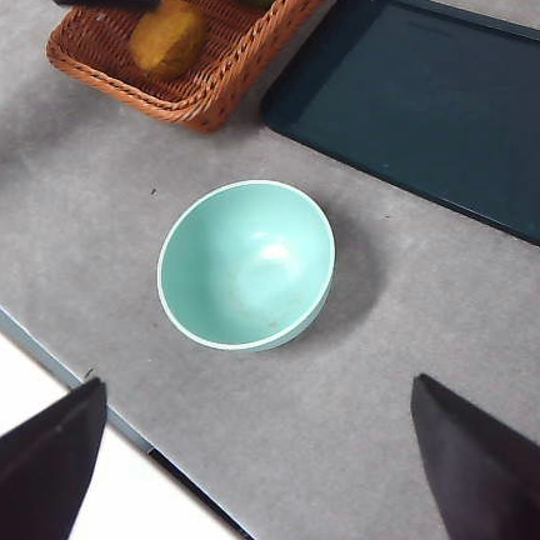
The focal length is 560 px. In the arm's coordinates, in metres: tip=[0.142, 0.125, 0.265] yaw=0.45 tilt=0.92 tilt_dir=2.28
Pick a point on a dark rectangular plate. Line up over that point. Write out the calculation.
Dark rectangular plate: at (461, 111)
Where the gripper would land: (388, 508)
Gap right in the picture: about 0.084 m
Gap up in the picture: about 0.269 m
Picture right, in the arm's axes = (cos(yaw), sin(yaw)) = (cos(0.45), sin(0.45)) = (0.900, 0.435)
Picture up, in the arm's axes = (-sin(yaw), cos(yaw)) = (-0.435, 0.900)
Move = gap right * picture right + gap up * picture up = 0.084 * (0.900, 0.435) + 0.269 * (-0.435, 0.900) = (-0.041, 0.279) m
Goal = tip + move = (0.142, 0.125) + (-0.041, 0.279) = (0.101, 0.404) m
Distance to move = sqrt((-0.041)^2 + 0.279^2) = 0.282 m
Lined up before moving (within 0.02 m)? 0.282 >= 0.02, so no
